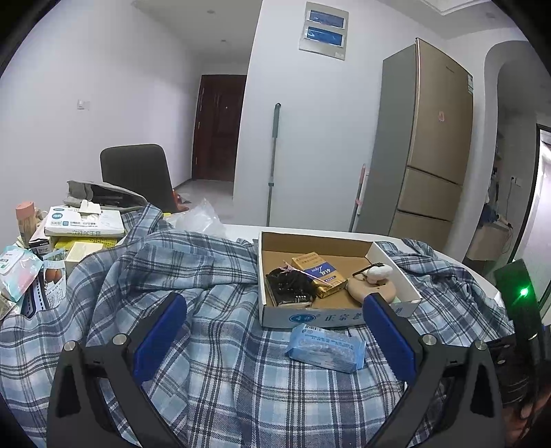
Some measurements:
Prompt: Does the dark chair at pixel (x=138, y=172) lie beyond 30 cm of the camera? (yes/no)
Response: yes

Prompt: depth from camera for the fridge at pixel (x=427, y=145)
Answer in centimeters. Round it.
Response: approx. 86 cm

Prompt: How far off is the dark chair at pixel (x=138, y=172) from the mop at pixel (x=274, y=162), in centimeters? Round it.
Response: approx. 88 cm

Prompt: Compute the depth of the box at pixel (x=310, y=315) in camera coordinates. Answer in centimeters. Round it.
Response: approx. 23 cm

